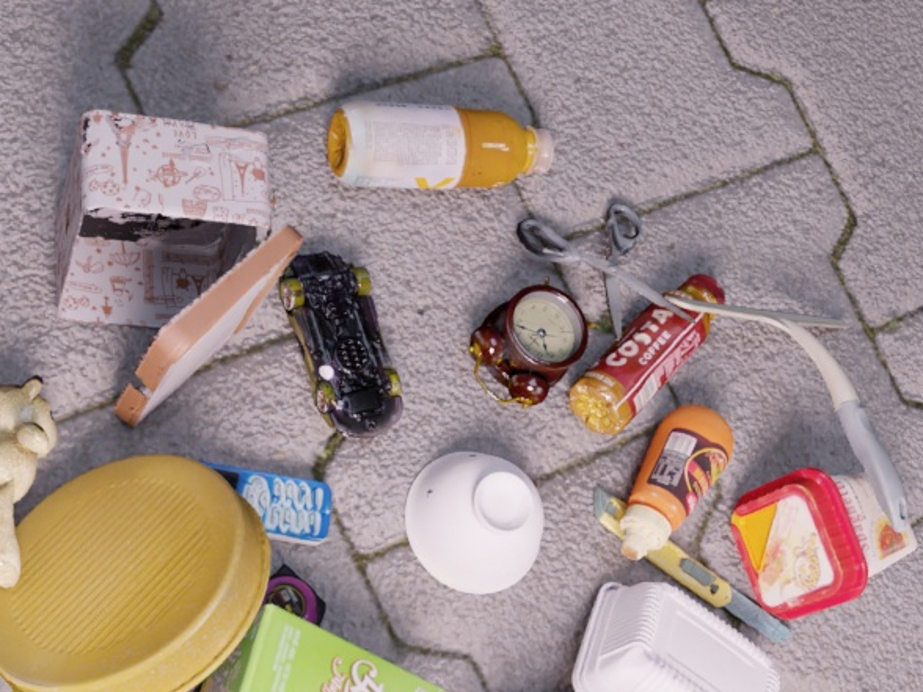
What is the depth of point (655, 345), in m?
1.207
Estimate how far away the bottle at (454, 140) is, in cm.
119.8
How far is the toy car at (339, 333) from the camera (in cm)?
113.0
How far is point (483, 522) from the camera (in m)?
1.099
